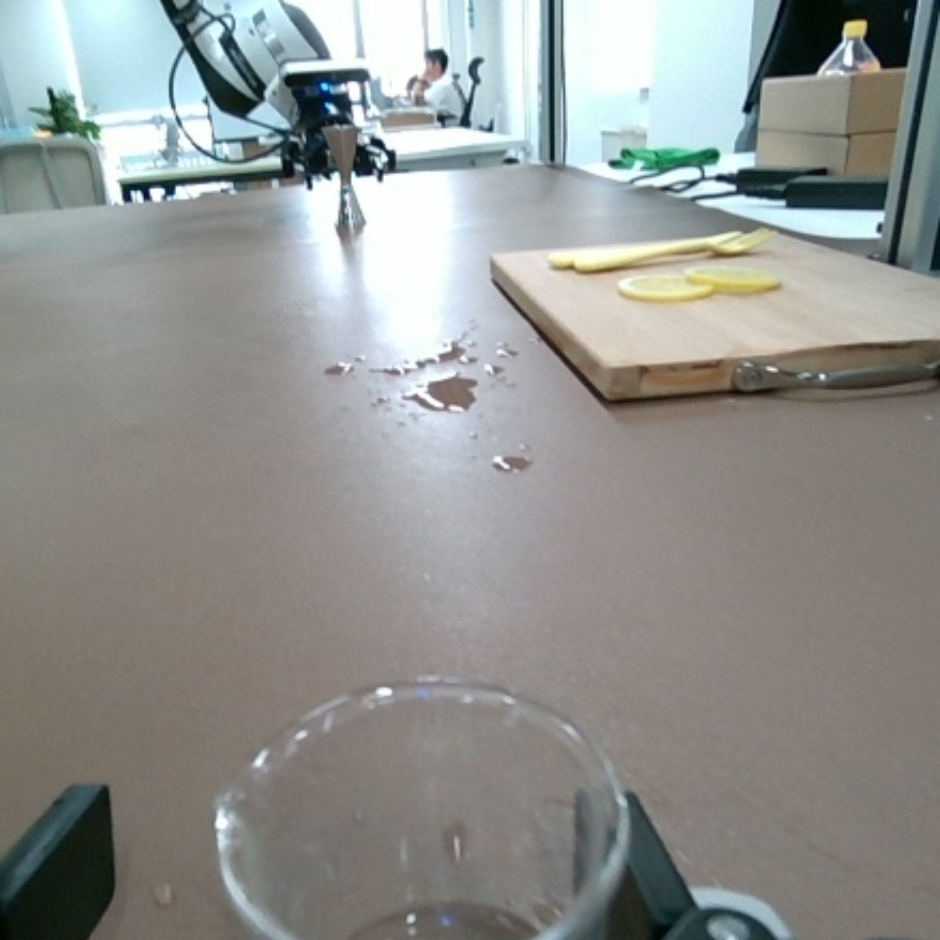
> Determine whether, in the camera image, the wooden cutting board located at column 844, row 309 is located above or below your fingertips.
above
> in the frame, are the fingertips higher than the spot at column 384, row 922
yes
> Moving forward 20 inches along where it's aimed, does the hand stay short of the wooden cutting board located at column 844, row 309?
no
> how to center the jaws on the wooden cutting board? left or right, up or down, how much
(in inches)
right by 9.7 inches, then up by 5.2 inches
